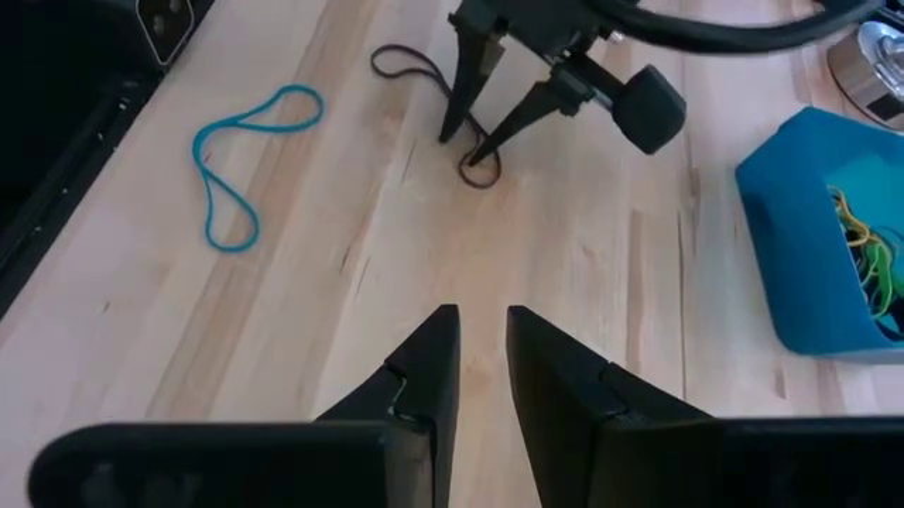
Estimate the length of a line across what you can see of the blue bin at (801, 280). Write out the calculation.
Real span ≈ 18.6 cm
Edges: (819, 110), (819, 356)
Span in the image = 356 - 110 = 246 px
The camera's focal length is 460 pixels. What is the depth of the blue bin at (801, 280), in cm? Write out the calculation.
Depth = focal length × real span / span in the image = 460 × 18.6 / 246 = 34.8 cm
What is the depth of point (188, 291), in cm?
22.9
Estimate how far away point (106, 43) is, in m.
0.24
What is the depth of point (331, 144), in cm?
28.6
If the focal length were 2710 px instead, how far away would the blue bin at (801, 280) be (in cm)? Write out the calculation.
Depth = focal length × real span / span in the image = 2710 × 18.6 / 246 = 204.9 cm
